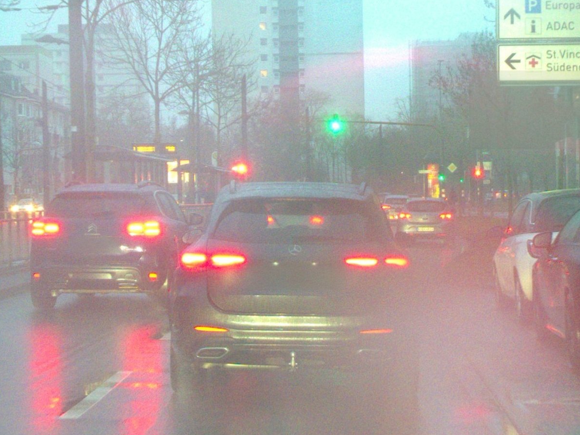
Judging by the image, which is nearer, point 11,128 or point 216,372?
point 216,372

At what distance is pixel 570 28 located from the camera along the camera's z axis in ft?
92.3

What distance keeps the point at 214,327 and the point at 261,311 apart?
0.35m

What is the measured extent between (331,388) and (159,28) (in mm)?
45959

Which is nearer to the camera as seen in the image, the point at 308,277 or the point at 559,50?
the point at 308,277

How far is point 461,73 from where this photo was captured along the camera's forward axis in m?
28.3

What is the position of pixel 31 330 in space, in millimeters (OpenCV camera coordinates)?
(-3206, 1402, 20594)

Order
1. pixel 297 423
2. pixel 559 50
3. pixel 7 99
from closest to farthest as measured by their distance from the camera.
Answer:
pixel 297 423, pixel 559 50, pixel 7 99

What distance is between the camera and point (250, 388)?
1127 cm

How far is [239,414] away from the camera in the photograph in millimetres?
11294

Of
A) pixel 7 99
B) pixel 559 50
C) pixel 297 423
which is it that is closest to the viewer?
pixel 297 423

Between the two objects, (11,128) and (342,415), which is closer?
(342,415)

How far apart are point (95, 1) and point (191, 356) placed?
26337mm

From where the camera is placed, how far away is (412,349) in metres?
11.3

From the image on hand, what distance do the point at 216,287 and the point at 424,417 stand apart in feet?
5.52

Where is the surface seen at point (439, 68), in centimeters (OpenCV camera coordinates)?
(257, -254, 2837)

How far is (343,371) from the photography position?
1130cm

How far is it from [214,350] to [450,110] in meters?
17.7

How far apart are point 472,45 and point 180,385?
17.9 metres

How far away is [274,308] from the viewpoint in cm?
1132

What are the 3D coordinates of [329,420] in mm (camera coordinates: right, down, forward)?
(265, 1375, 11255)

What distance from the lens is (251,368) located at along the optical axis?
11.3 m

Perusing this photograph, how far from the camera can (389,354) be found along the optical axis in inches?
445
